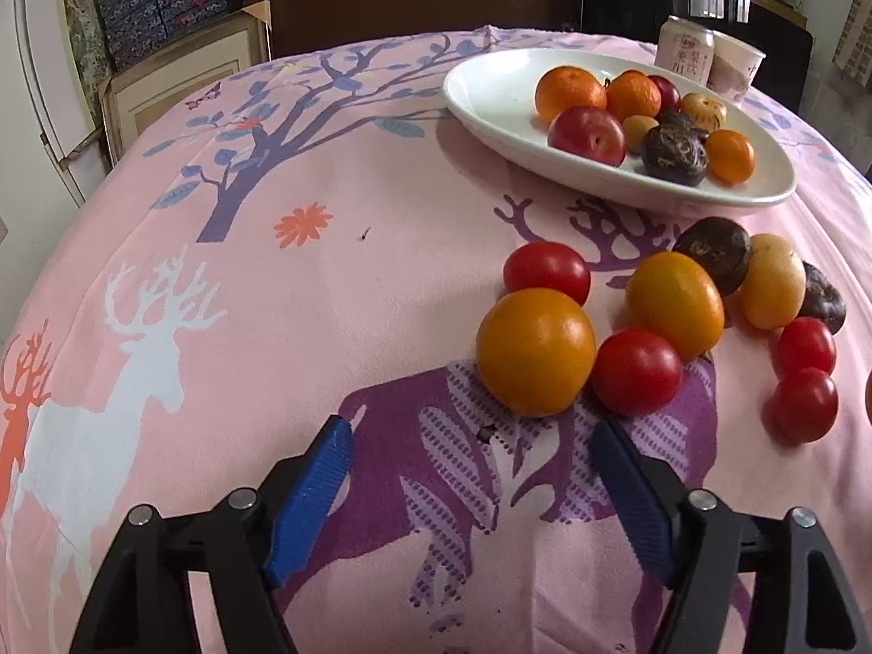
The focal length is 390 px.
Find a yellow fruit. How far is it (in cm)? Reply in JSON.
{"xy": [771, 294], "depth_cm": 12.3}
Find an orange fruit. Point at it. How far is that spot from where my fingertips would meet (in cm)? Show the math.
Where the fingertips would meet: pixel (470, 424), depth ≈ 13.1 cm
Orange fruit: pixel (534, 339), depth ≈ 10.4 cm
Forward = object depth - fingertip depth = 10.4 - 13.1 = -2.7 cm
Right of the fingertips ≈ 1.7 cm
Down from the fingertips ≈ -3.1 cm
Distance = sqrt(forward^2 + right^2 + down^2) = sqrt((-2.7)^2 + 1.7^2 + (-3.1)^2) = 4.4 cm
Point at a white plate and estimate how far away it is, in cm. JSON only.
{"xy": [489, 90], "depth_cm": 25.3}
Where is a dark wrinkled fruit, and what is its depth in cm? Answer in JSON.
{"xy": [715, 243], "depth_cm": 13.1}
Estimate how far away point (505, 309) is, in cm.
10.9
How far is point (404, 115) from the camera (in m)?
0.257
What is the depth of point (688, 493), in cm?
7.2
